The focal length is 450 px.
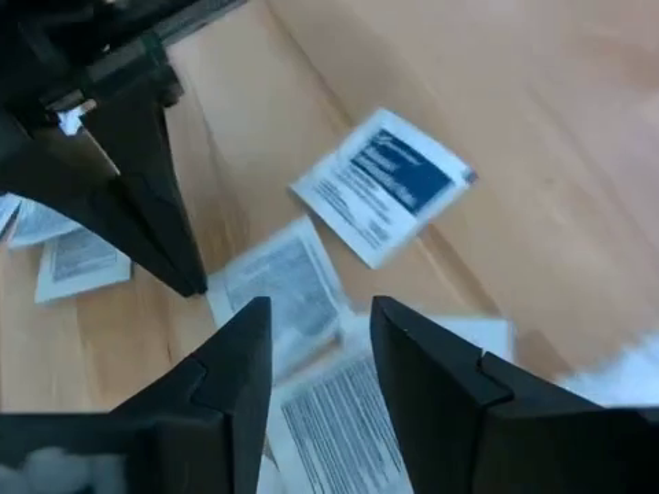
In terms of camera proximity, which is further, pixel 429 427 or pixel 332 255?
pixel 332 255

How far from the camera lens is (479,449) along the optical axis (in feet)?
0.214

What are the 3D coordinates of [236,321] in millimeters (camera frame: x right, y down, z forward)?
(-19, 15, 89)

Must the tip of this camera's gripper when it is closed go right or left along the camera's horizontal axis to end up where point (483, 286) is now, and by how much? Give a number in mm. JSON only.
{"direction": "right", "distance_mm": 47}

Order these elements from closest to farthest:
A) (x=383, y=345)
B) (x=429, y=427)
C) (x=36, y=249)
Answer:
(x=429, y=427) → (x=383, y=345) → (x=36, y=249)

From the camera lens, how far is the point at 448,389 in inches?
2.90

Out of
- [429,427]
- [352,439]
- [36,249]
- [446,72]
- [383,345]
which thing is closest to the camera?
[429,427]

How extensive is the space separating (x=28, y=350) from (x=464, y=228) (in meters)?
0.185

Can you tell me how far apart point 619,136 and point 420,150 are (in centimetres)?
6.2

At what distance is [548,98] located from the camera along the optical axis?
0.163 metres

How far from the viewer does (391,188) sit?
164mm

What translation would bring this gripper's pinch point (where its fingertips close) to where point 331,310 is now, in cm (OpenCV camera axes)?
(0.0, 0.3, 4.2)

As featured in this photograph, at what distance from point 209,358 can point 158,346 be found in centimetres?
10.6

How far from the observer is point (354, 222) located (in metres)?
0.163

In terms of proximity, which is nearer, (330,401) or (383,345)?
(383,345)

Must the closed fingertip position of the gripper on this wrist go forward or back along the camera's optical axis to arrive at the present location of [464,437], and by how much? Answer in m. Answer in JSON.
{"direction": "back", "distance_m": 0.040}

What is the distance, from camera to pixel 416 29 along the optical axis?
193mm

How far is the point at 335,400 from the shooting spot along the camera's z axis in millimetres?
140

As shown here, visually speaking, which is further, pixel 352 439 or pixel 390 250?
pixel 390 250

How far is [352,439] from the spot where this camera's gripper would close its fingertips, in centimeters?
4.6

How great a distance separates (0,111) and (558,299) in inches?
6.52

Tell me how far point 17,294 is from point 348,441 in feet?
0.556

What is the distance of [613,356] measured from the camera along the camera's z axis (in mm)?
126

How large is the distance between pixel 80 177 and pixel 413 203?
0.109 m

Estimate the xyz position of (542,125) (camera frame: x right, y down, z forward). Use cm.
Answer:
(7.2, -4.1, 15.9)

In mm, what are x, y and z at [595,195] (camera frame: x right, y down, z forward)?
(81, -16, 145)

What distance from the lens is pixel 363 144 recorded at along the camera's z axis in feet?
0.575
